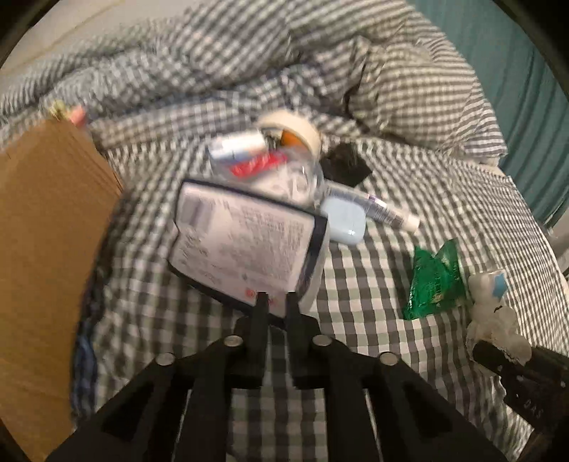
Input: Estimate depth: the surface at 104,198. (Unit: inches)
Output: 5.7 inches
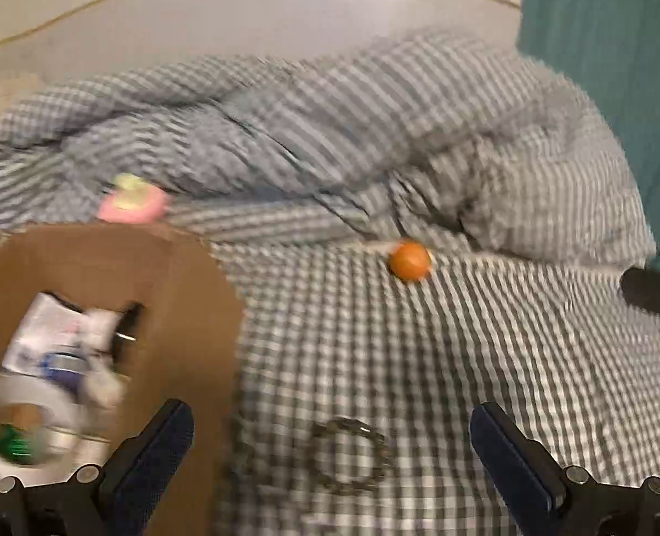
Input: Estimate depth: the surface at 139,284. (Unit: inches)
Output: 11.6 inches
